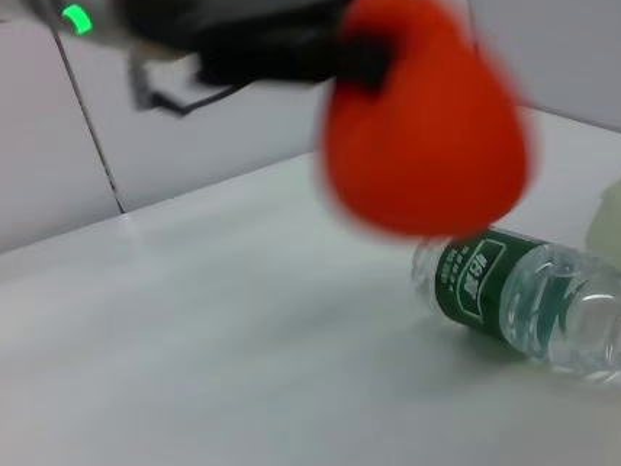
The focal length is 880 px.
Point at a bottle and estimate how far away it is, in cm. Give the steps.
Position in the image: (549, 299)
Opposite edges: (544, 360), (582, 253)
Size in pixels = sqrt((582 - 544)^2 + (360 - 253)^2) = 114 px
Real size ≈ 5.8 cm
Distance = focal length * real size / size in pixels = 880 * 5.8 / 114 = 44.8 cm
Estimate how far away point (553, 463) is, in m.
0.40
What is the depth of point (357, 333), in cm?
54.7
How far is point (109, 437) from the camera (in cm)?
50.0
